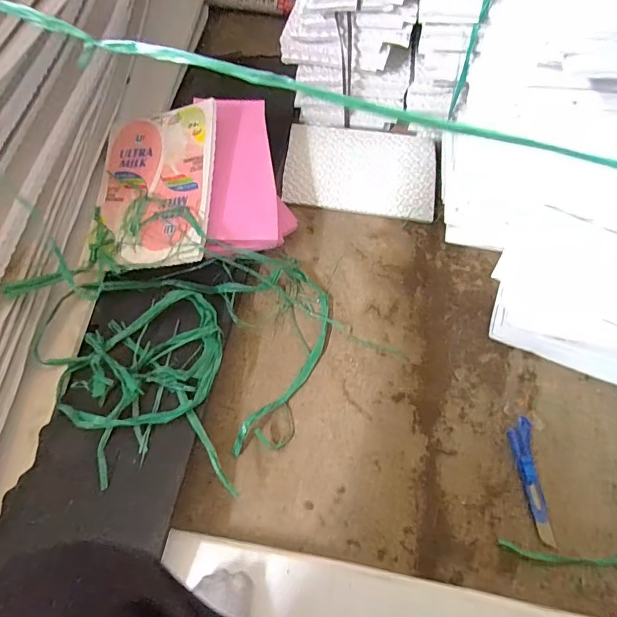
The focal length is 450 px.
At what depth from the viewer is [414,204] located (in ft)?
2.564

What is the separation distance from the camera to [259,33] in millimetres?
984

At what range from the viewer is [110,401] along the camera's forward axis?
0.598 metres

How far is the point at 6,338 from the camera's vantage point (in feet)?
1.877

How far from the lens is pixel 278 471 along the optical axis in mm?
613

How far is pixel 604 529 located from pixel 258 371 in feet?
1.663

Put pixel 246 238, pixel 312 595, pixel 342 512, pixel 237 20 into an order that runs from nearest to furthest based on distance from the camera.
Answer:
1. pixel 312 595
2. pixel 342 512
3. pixel 246 238
4. pixel 237 20

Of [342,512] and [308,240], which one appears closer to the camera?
[342,512]

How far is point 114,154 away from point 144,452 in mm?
481

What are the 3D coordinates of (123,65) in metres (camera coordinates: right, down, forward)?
(-0.332, -0.436, 0.798)

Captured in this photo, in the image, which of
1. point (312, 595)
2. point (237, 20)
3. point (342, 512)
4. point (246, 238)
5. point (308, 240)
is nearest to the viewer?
point (312, 595)

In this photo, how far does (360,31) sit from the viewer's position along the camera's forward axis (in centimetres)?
70.2

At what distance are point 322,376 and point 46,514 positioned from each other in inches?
14.85

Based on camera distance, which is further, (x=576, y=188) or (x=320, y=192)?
(x=320, y=192)

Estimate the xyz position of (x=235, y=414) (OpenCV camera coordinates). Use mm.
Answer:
(-105, 151, 638)

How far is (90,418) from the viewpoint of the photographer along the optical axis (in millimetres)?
570

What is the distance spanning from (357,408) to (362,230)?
0.307 meters

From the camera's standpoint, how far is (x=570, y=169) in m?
0.665

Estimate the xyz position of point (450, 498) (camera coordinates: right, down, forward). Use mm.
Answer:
(190, 255, 598)

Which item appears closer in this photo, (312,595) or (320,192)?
(312,595)

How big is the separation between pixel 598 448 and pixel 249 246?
578 mm

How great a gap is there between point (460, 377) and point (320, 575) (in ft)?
1.083

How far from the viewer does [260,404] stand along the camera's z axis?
645 millimetres
